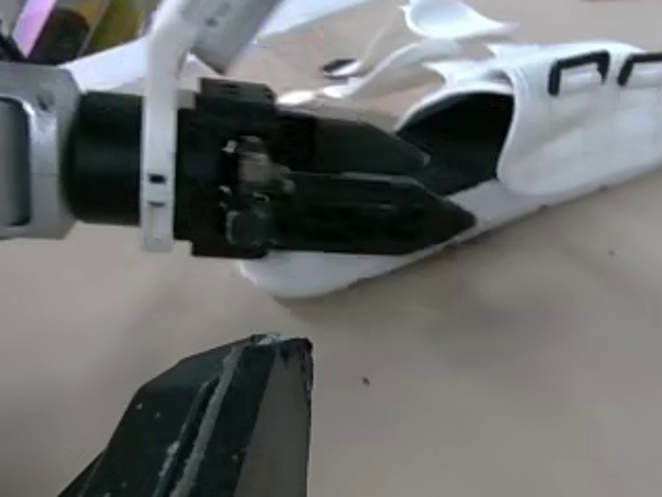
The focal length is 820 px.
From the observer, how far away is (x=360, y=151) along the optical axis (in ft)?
1.070

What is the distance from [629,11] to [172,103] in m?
0.424

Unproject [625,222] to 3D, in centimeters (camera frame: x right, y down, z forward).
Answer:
(13.2, -1.2, 35.2)

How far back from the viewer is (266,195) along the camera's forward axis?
29.0 centimetres

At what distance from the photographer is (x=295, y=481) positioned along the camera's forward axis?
0.285ft

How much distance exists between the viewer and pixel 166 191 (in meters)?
0.294

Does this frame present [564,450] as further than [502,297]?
No

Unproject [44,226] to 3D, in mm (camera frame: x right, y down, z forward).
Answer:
(-102, -8, 311)

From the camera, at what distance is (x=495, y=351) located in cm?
30.0

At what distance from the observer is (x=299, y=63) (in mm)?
642

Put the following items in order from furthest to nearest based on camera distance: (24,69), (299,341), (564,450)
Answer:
1. (24,69)
2. (564,450)
3. (299,341)

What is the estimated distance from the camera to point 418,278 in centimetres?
34.7

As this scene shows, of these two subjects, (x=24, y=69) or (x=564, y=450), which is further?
(x=24, y=69)

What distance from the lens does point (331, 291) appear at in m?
0.349

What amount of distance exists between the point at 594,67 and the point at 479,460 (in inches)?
7.30

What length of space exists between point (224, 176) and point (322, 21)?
1.510 ft

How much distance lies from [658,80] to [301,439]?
324 mm

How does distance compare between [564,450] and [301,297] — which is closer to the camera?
[564,450]

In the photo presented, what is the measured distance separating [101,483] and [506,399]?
229 mm

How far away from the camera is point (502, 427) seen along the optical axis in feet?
0.878

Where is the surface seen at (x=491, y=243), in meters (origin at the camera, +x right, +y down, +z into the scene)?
(0.072, -0.002, 0.358)

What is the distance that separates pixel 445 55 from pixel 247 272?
0.529 ft

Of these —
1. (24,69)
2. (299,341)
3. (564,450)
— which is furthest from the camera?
(24,69)
